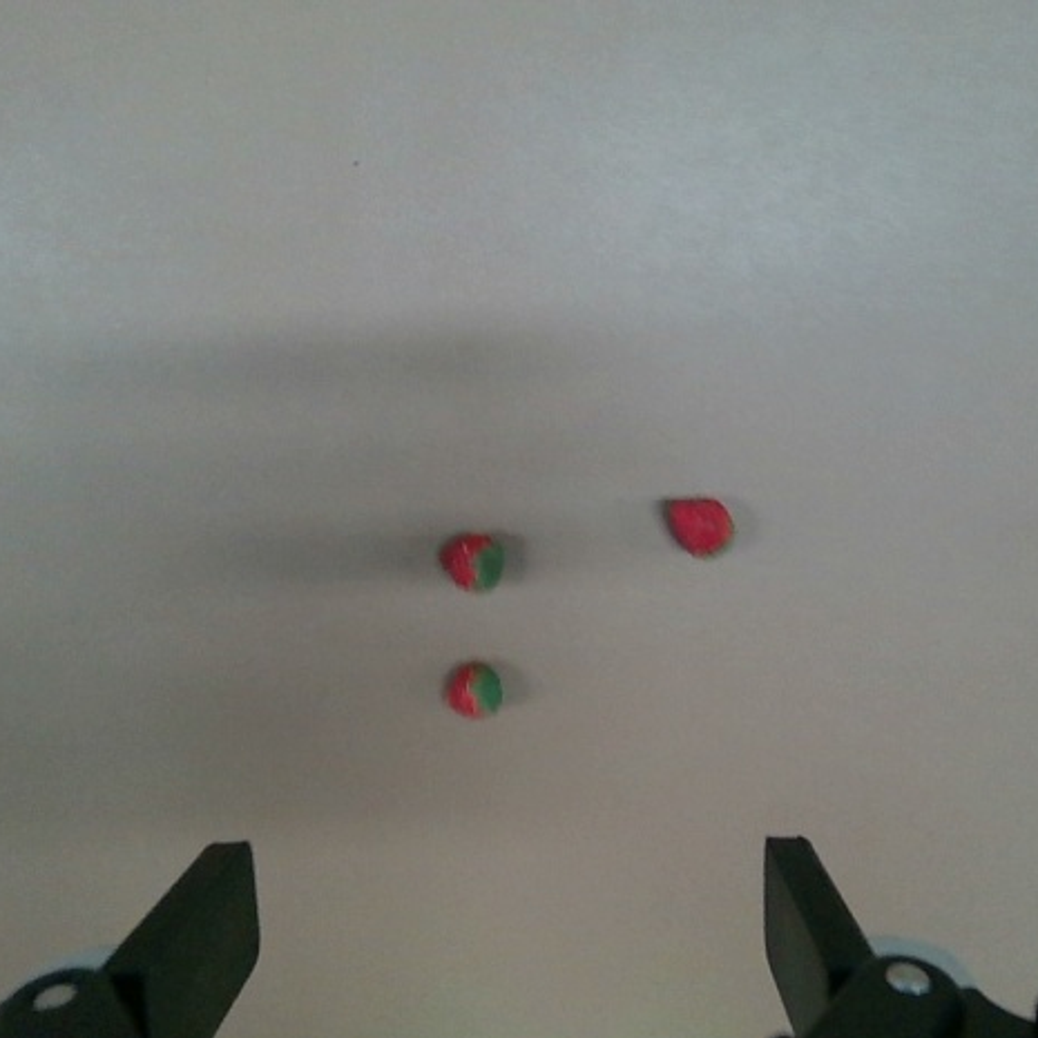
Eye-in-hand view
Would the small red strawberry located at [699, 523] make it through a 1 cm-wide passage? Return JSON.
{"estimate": false}

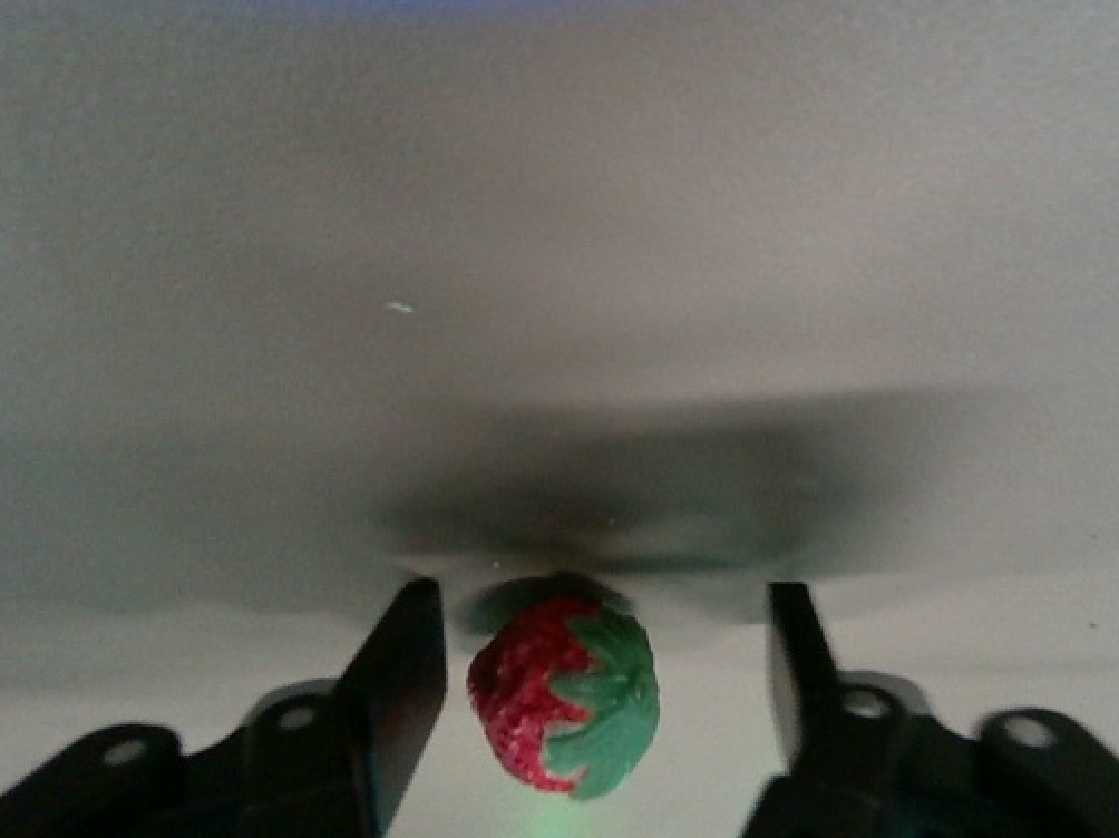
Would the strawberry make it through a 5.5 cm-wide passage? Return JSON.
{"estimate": true}

